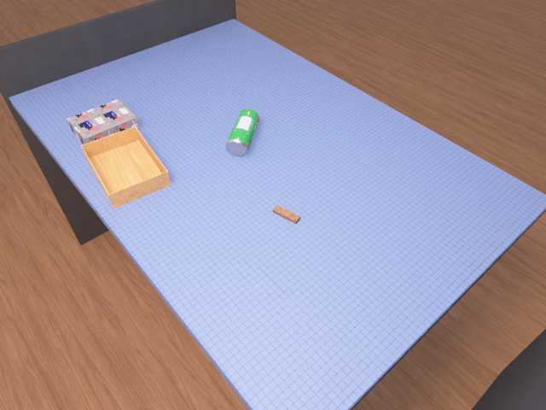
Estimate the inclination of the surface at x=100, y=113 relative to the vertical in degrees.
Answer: 90°
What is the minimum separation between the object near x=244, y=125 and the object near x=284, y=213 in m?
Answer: 0.17 m
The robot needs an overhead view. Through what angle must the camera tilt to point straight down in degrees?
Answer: 43°
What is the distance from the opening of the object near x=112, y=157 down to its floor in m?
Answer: 0.04 m
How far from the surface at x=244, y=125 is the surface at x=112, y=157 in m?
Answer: 0.32 m
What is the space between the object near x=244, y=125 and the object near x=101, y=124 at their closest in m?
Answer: 0.24 m
